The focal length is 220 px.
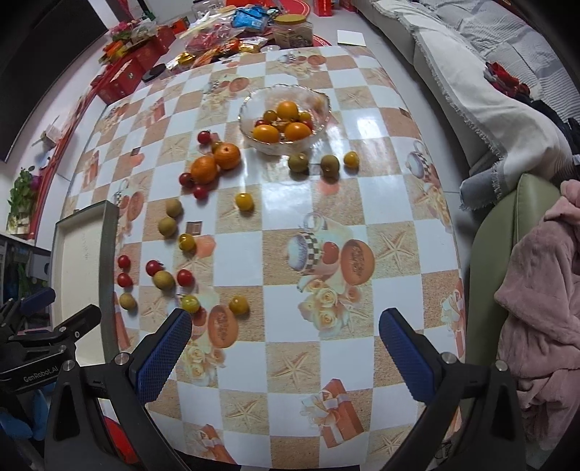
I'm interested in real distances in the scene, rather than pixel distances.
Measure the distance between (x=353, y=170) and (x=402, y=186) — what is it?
0.069m

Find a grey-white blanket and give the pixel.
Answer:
(482, 83)

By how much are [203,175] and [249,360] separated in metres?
0.238

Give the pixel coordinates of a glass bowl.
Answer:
[250,105]

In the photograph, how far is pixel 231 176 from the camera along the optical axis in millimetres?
293

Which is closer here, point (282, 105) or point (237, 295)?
point (237, 295)

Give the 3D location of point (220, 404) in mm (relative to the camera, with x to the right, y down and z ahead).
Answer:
(-81, 199, 222)

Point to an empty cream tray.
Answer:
(78,253)

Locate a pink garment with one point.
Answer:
(544,290)

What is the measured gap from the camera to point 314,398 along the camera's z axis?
214 mm

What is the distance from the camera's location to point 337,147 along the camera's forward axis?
285mm

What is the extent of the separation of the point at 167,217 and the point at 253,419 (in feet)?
0.935

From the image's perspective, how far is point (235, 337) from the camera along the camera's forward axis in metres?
0.242

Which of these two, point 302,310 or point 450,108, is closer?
point 302,310

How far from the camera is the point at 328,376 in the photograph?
0.718 feet

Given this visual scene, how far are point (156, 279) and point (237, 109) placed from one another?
11.80 inches

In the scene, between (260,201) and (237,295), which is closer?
(237,295)

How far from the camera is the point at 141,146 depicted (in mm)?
338

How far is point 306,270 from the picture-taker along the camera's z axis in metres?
0.252

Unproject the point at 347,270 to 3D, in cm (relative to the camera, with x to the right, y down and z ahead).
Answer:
(7.1, 2.6, 24.6)

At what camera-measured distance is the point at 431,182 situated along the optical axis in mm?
247
